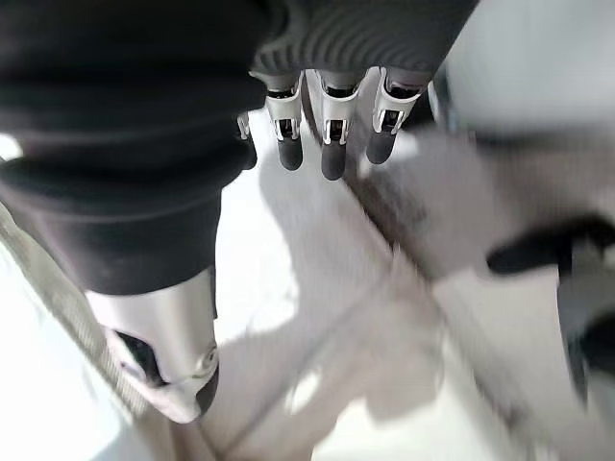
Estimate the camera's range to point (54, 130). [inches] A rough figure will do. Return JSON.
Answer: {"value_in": 2}
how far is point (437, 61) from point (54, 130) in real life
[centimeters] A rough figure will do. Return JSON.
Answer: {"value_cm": 14}
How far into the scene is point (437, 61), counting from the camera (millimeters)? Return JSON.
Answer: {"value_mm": 127}
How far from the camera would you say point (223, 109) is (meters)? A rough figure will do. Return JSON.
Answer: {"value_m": 0.07}
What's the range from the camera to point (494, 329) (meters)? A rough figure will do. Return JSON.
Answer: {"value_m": 0.63}
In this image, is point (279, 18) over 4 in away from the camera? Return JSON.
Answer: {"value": false}
